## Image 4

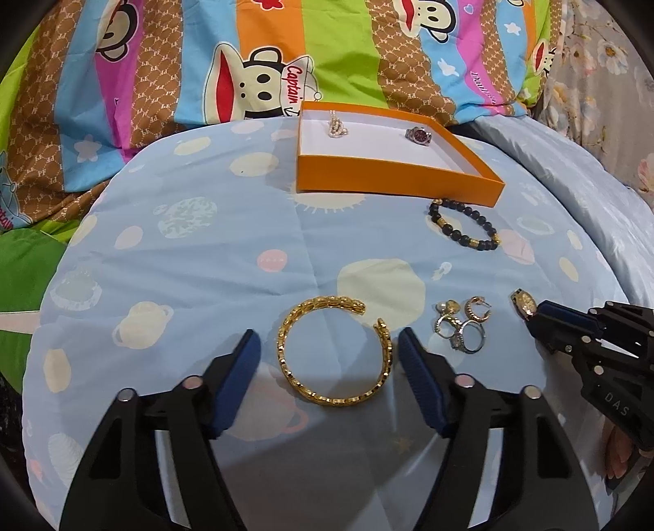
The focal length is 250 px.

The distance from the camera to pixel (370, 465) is 8.4 cm.
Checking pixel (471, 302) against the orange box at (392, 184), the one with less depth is pixel (471, 302).
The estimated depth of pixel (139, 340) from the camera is 11.0 cm.
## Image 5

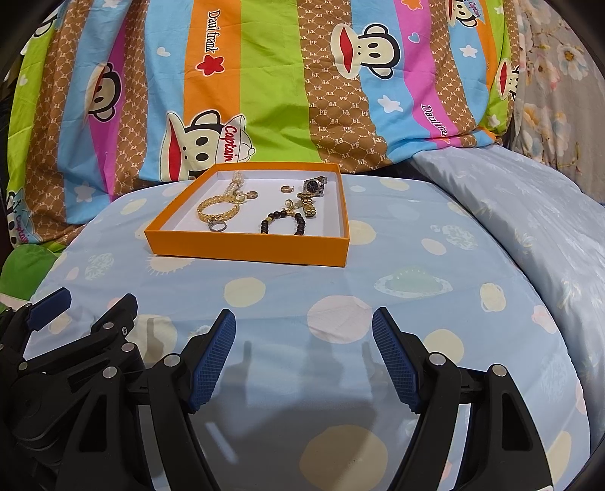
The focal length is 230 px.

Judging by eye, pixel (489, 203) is 25.4 cm from the camera.
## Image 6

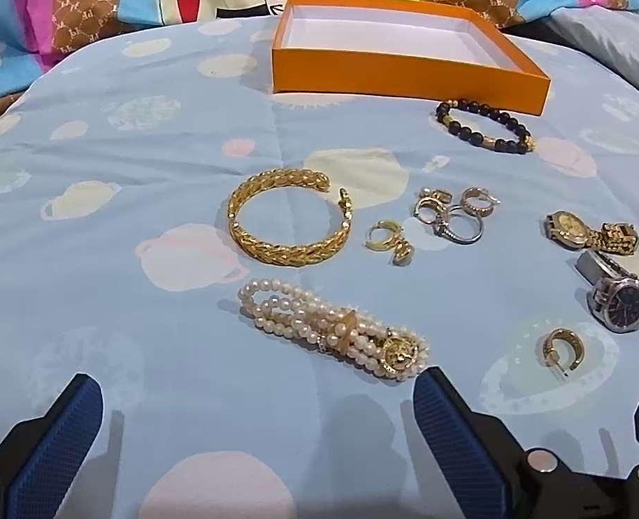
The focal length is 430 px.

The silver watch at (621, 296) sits 15.3 cm from the camera.
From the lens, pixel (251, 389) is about 13.8 cm away.
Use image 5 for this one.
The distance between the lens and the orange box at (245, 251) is 20.8 cm.
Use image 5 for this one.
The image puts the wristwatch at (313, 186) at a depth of 31.8 cm.
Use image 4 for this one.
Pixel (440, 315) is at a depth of 13.6 cm.
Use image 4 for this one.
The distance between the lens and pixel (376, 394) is 10.7 cm.
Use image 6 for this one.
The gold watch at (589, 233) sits 19.3 cm from the camera.
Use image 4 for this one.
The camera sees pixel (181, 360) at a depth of 10.8 cm.
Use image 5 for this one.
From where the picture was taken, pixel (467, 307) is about 16.7 cm away.
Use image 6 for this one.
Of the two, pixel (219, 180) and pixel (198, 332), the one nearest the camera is pixel (198, 332).
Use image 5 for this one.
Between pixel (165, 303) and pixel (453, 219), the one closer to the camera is pixel (165, 303).
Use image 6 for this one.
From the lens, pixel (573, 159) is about 24.7 cm away.
